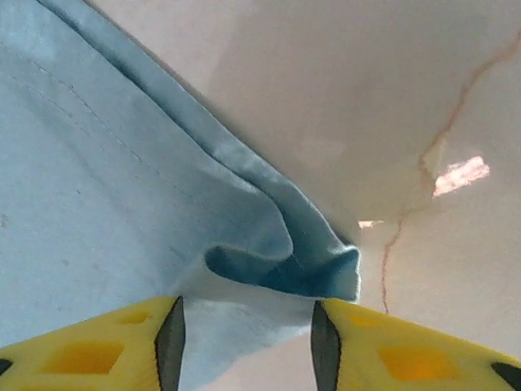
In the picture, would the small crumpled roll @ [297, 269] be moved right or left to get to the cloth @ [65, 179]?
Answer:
Left
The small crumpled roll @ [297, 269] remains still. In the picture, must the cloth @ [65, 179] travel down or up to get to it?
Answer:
Down
